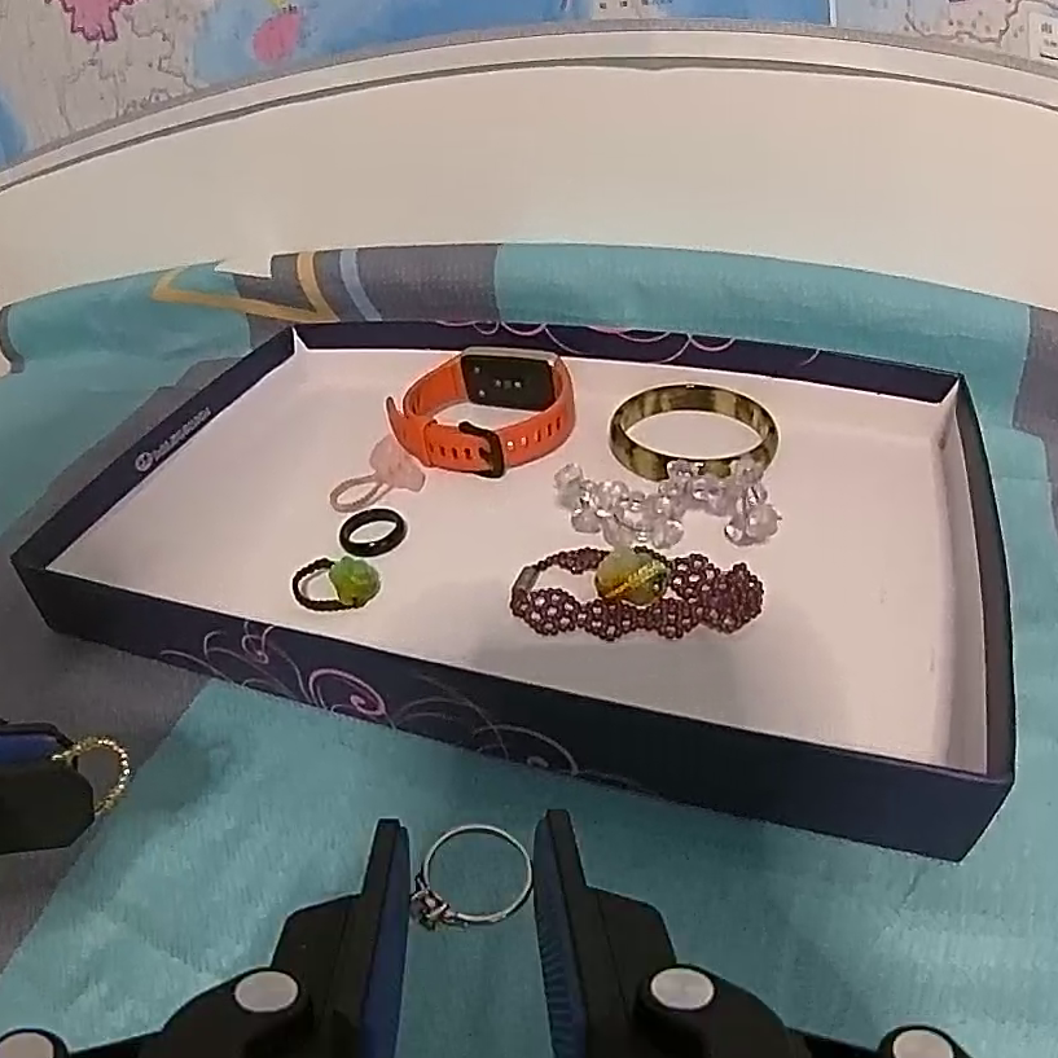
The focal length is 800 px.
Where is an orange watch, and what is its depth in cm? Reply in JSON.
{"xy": [514, 380], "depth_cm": 30.4}
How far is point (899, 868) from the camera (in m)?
0.153
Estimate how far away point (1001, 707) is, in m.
0.146
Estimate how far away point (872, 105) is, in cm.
24.6
